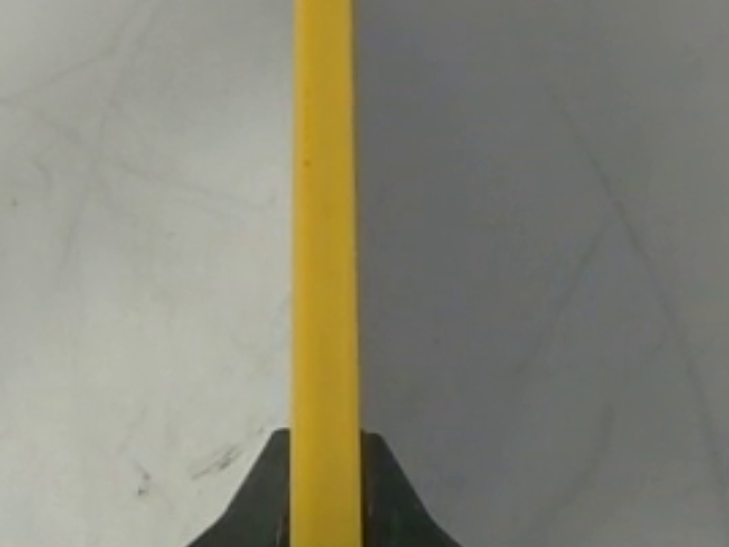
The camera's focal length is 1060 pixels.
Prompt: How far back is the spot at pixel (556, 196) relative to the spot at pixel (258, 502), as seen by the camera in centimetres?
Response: 24.5 cm

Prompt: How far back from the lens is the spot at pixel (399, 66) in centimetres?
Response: 42.6 cm

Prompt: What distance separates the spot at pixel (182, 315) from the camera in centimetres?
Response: 45.3 cm

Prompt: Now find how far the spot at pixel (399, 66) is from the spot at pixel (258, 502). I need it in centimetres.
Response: 33.2 cm

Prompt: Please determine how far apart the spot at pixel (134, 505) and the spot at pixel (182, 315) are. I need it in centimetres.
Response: 8.3 cm

